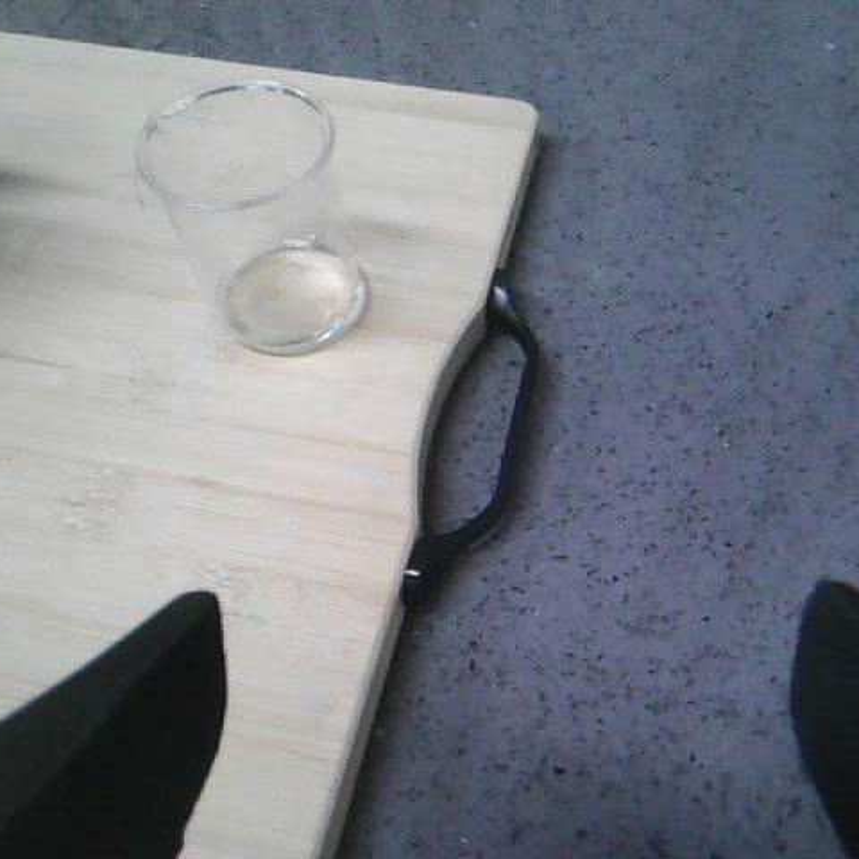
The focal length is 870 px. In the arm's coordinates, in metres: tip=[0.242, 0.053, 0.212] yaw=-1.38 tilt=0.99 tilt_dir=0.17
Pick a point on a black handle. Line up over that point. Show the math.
Black handle: at (433, 550)
Spot straight below the gripper: (520, 818)
Offset right in the image ≈ -0.022 m
Offset up in the image ≈ 0.062 m
Image right, in the arm's axes = (cos(yaw), sin(yaw)) = (cos(-1.38), sin(-1.38)) = (0.190, -0.982)
Image up, in the arm's axes = (-sin(yaw), cos(yaw)) = (0.982, 0.190)
Move = offset right · image right + offset up · image up = -0.022 · (0.190, -0.982) + 0.062 · (0.982, 0.190) = (0.057, 0.033) m
New position = tip + move = (0.242, 0.053) + (0.057, 0.033) = (0.299, 0.086) m
Length of the move = √(0.057² + 0.033²) = 0.066 m
Lined up before moving (within 0.02 m)? 0.066 ≥ 0.02, so no
